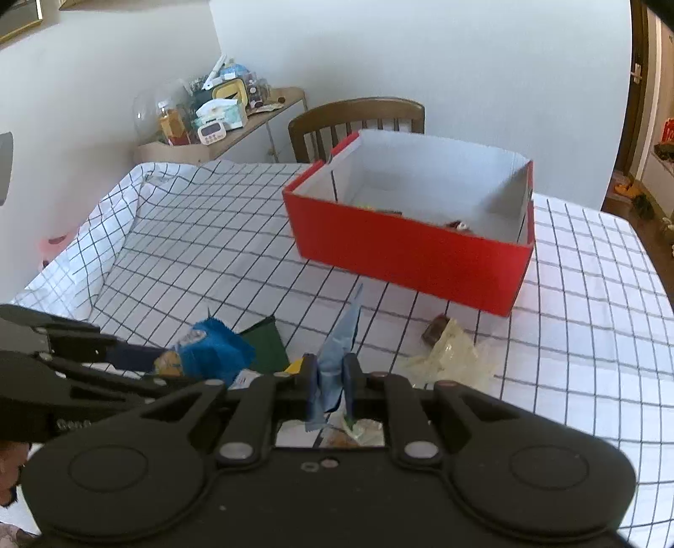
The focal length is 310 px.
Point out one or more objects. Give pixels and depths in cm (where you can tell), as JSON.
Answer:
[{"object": "crinkly yellowish wrapper", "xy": [450, 354], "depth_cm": 25.2}, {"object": "pale blue flat sachet", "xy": [337, 358]}]

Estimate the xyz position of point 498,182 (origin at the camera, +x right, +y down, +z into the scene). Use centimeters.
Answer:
(24.7, -15.4, 39.9)

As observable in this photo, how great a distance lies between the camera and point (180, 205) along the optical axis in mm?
616

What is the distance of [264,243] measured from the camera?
0.47 meters

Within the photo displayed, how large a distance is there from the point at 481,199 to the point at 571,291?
199mm

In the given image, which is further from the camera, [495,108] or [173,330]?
[495,108]

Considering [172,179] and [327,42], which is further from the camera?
[327,42]

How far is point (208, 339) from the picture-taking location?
0.576 ft

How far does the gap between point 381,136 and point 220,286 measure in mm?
333

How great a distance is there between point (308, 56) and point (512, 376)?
1.22 meters

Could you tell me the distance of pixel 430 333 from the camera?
29.5 cm

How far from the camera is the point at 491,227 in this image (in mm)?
418

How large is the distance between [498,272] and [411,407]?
0.24 metres

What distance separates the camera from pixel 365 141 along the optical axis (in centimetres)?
46.7

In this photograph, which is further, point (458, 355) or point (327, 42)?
point (327, 42)

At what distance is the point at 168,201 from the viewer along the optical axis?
25.25 inches

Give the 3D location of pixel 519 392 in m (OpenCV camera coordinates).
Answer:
(0.183, 0.102, 0.253)

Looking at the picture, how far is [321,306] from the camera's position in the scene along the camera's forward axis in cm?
36.7
